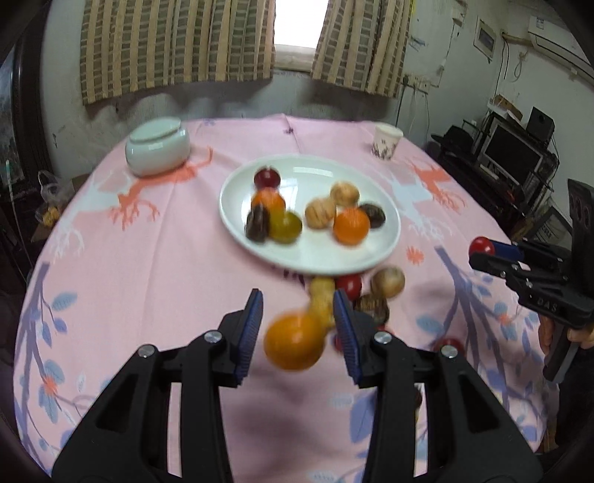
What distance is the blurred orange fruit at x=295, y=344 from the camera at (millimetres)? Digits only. 109
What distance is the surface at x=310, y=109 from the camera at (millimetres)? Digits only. 1014
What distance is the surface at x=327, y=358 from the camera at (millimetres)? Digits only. 193
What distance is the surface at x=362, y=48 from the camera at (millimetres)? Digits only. 686
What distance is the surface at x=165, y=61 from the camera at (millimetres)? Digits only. 627
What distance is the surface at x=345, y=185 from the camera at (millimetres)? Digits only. 338
